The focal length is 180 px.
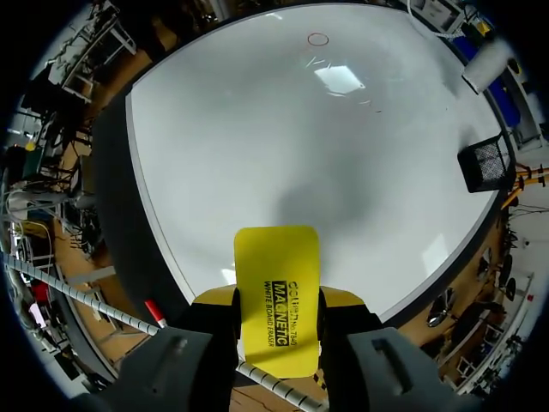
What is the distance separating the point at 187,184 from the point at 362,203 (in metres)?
0.211

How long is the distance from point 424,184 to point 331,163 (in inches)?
5.45

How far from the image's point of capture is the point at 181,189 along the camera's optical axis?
0.204m

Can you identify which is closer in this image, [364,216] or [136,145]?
[364,216]

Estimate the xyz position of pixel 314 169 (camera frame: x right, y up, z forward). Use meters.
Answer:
(0.039, 0.045, 0.195)

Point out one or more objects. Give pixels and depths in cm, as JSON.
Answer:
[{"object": "black-lettered yellow eraser", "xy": [276, 257], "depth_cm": 9.4}]

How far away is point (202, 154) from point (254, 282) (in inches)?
6.93

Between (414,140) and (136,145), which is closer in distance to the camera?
(414,140)

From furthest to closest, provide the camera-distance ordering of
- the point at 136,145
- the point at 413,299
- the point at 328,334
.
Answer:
1. the point at 136,145
2. the point at 413,299
3. the point at 328,334

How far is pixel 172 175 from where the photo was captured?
8.08 inches

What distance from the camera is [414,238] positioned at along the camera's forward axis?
18.6 centimetres

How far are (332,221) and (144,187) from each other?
0.258 metres

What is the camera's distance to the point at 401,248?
18.7cm

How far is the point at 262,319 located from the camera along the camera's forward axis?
0.284 feet

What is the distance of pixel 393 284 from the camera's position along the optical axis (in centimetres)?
18.7

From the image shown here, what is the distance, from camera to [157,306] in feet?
0.692

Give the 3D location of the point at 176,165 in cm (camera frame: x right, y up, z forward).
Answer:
(-13.5, 5.9, 20.5)

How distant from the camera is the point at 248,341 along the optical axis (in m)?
0.085
